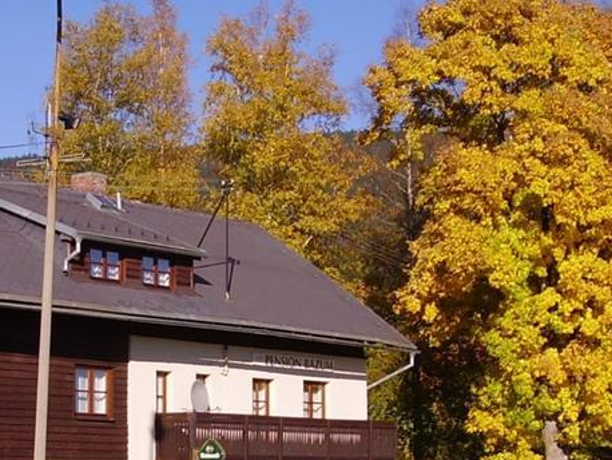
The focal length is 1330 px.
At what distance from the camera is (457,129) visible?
38.9 m

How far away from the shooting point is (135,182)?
154 ft

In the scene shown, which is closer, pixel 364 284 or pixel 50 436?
pixel 50 436

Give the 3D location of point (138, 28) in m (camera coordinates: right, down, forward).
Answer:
(-6.22, -7.44, 49.52)

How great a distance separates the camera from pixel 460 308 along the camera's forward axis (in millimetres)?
37781

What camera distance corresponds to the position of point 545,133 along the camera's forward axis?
35.6m

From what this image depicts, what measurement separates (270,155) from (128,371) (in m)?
17.3

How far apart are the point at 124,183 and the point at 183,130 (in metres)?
3.71

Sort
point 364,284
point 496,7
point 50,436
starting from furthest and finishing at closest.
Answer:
point 364,284, point 496,7, point 50,436

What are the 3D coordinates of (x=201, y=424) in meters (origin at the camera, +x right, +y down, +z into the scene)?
(-2.34, 4.35, 29.50)

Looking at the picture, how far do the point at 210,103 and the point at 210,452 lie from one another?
20.3m

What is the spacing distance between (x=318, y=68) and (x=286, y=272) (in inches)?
464

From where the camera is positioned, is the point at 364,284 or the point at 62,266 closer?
the point at 62,266

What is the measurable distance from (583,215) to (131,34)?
20.9m

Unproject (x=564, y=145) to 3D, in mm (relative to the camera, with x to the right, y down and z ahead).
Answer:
(6564, -2131, 35065)

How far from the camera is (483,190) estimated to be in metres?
35.7

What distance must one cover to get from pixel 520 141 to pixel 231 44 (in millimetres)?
14334

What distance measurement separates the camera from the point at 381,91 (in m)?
39.6

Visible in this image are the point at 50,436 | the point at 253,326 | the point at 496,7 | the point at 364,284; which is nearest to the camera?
the point at 50,436

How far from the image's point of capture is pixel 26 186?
3268cm

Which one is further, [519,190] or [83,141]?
[83,141]

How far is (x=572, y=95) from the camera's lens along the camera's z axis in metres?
36.0

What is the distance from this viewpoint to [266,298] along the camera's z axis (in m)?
34.5
